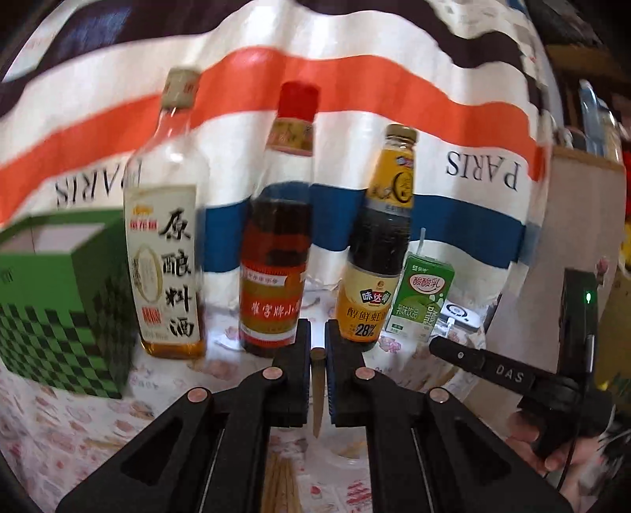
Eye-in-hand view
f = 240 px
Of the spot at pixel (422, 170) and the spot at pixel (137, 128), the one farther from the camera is the spot at pixel (422, 170).
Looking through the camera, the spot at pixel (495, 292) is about 10 in away.
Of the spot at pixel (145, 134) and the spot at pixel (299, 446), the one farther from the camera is the spot at pixel (299, 446).
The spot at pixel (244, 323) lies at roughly 9 in from the camera.
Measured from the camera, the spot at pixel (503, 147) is 8 in away.
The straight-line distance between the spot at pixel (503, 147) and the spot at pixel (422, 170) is 4 in.
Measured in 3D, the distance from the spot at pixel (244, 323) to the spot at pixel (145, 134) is 9 in.
